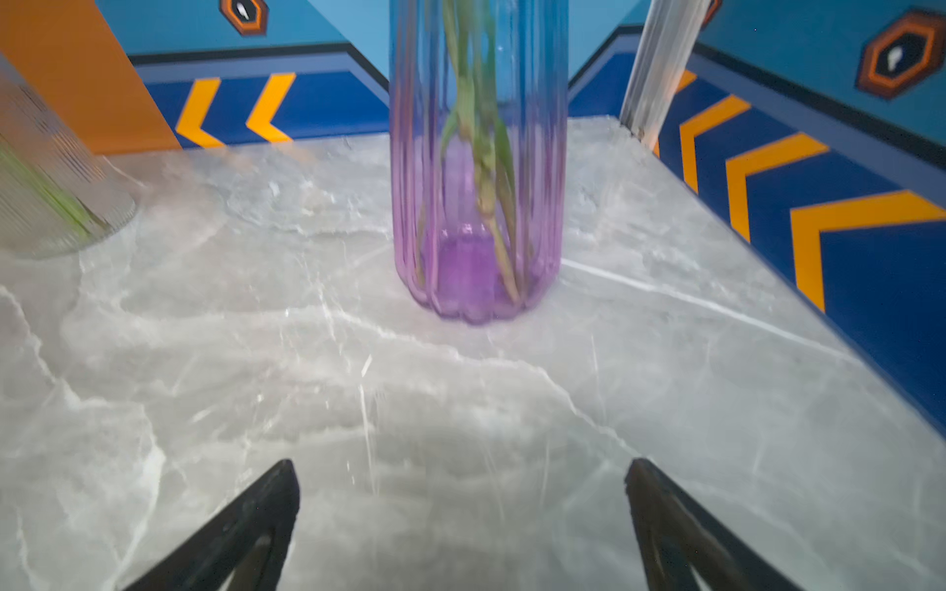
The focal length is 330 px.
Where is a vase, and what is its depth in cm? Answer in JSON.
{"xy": [478, 54], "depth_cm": 12.6}
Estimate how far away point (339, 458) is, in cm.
15.8
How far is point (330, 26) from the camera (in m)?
0.35
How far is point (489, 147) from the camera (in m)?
0.15
